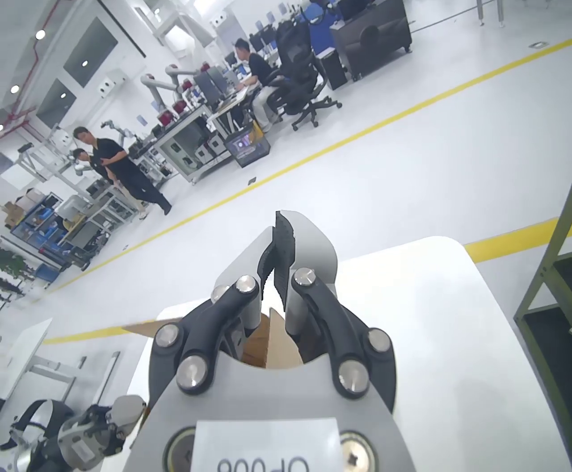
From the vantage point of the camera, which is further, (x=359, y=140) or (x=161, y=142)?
(x=161, y=142)

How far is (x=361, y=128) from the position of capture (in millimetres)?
2075

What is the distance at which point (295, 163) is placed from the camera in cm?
234.3

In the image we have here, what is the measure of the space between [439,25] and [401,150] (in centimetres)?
285.1

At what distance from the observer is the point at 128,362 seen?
172.1cm

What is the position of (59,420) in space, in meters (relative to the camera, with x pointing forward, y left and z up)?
(1.434, 1.702, -1.509)

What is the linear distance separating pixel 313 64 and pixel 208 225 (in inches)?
90.47

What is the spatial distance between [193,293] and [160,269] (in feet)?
2.895

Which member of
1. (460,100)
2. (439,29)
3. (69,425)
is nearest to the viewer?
(69,425)

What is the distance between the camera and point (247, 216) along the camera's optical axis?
2.188 meters

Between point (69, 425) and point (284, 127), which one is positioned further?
point (284, 127)

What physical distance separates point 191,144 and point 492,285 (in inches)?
158.68

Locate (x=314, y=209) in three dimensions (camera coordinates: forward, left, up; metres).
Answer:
(1.702, -0.287, 0.140)

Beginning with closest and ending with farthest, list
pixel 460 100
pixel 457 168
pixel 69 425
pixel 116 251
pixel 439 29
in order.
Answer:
pixel 69 425, pixel 457 168, pixel 460 100, pixel 439 29, pixel 116 251

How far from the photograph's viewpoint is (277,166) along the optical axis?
8.334ft

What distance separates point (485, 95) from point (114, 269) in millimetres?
4863

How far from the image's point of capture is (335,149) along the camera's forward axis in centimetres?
209.4

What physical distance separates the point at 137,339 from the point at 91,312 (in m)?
1.575

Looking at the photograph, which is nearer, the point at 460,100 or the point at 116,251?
the point at 460,100

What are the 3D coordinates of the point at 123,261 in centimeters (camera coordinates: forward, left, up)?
(333.1, 245.6, -53.6)

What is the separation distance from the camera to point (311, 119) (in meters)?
2.673

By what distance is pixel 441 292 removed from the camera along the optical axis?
0.381 metres

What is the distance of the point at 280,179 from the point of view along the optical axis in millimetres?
2300
